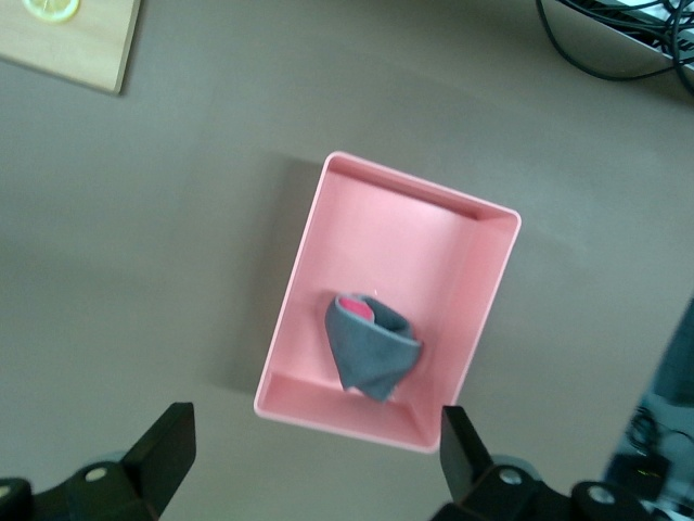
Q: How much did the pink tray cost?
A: I can't tell the tray's price from the photo.
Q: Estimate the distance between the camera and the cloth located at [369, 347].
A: ~55.1cm
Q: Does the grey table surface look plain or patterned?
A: Plain, with no obvious pattern
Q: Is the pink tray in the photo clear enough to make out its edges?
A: Yes, the edges of the pink tray are easy to make out.
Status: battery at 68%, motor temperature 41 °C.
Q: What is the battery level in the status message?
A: The battery level is 68%.
